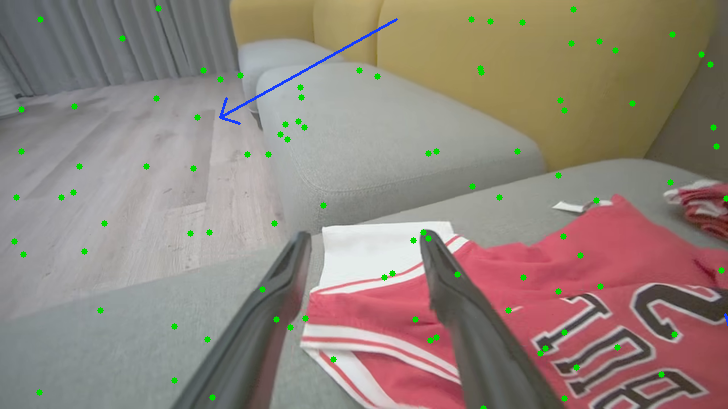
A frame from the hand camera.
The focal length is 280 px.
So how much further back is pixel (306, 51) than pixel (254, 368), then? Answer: ~150.7 centimetres.
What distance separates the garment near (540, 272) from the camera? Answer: ~23.7 centimetres.
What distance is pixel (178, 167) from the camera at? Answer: ~122.6 centimetres.
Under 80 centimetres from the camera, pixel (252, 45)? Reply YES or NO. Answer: NO.
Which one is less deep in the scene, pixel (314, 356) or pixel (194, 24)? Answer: Pixel (314, 356).
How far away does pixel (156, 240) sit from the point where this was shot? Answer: ~84.9 centimetres.
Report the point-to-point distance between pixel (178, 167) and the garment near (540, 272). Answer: ~142.3 centimetres.
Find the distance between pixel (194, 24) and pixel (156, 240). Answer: ~274.5 centimetres.
